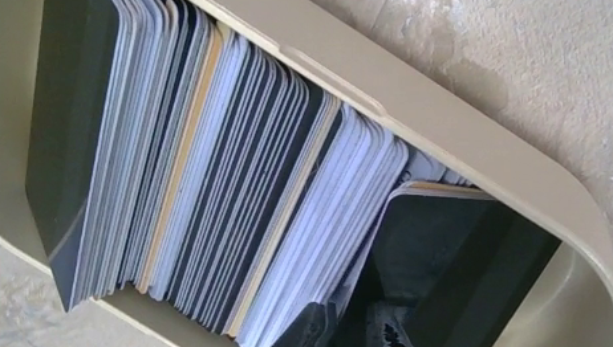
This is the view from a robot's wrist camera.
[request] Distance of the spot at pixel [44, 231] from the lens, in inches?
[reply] about 6.8 inches
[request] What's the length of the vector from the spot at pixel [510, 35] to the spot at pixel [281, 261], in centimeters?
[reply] about 8.3 centimeters
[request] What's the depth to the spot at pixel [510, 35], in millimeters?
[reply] about 143 millimeters
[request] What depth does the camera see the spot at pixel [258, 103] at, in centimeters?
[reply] about 13.3 centimeters
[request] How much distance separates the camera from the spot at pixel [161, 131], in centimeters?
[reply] about 14.2 centimeters
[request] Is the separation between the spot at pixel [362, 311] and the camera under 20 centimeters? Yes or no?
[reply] yes
